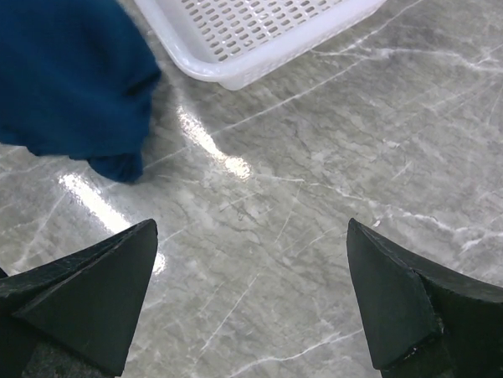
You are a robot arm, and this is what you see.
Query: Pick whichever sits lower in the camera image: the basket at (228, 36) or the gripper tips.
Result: In the camera image, the gripper tips appear lower than the basket at (228, 36).
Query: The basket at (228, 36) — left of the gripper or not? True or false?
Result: true
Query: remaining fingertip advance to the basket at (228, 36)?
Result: 28 centimeters or so.
